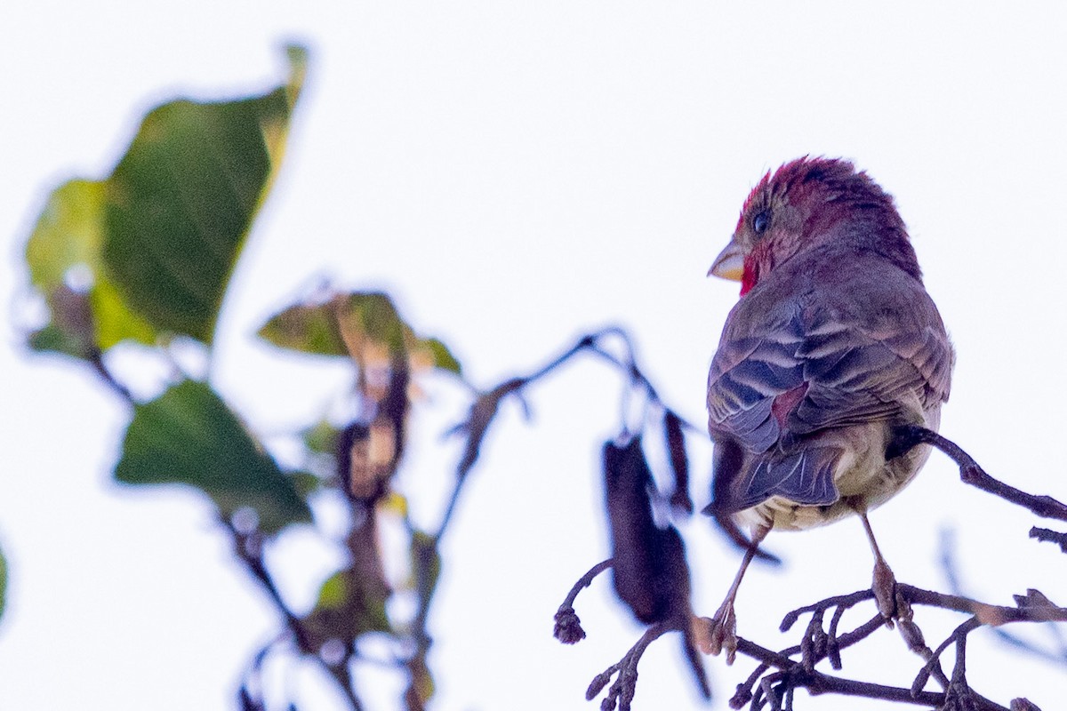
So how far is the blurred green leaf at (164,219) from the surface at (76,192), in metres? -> 0.02 m
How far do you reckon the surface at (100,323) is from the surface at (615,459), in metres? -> 0.10 m
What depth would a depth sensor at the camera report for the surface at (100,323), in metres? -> 0.36 m
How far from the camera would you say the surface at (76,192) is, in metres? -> 0.37 m
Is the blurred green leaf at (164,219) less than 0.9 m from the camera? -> yes
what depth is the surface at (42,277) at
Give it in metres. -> 0.36 m
